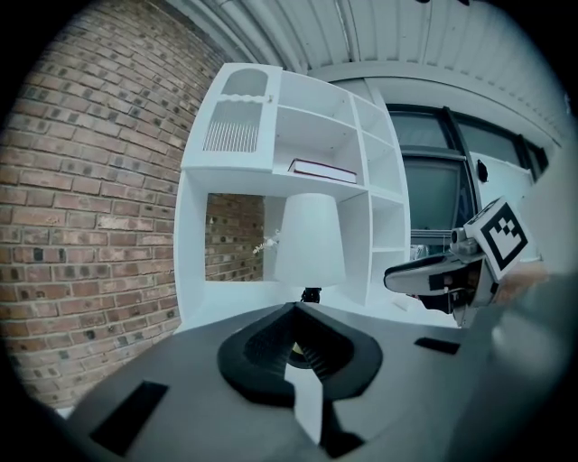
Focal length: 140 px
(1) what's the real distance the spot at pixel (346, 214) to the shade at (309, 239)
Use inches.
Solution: I get 19.5 inches.
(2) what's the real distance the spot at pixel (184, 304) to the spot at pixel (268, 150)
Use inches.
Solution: I get 22.5 inches.
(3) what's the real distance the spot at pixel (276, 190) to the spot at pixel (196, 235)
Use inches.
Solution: I get 14.9 inches.
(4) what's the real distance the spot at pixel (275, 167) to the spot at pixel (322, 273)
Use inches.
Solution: I get 24.1 inches.
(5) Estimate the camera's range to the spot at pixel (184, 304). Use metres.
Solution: 0.344 metres.
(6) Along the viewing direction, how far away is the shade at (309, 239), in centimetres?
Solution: Approximately 23.4 centimetres.
